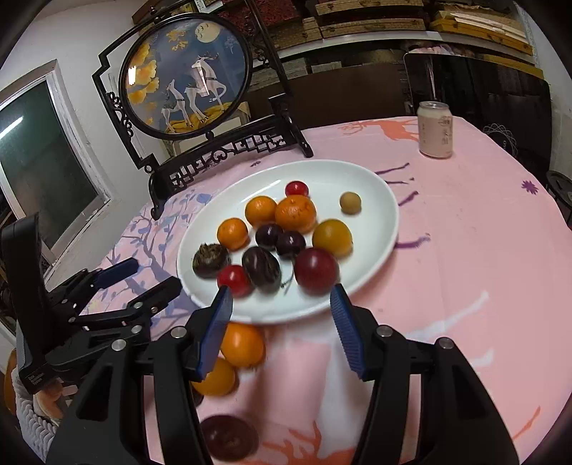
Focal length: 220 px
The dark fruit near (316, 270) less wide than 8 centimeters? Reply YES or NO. YES
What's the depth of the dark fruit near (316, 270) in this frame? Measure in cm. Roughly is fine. 17 centimeters or so.
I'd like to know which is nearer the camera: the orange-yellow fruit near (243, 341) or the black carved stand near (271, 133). The orange-yellow fruit, it seems.
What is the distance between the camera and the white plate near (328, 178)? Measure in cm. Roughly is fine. The camera is 30 centimeters from the white plate near (328, 178).
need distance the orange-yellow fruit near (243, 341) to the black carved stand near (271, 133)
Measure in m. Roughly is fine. Just about 0.44 meters.
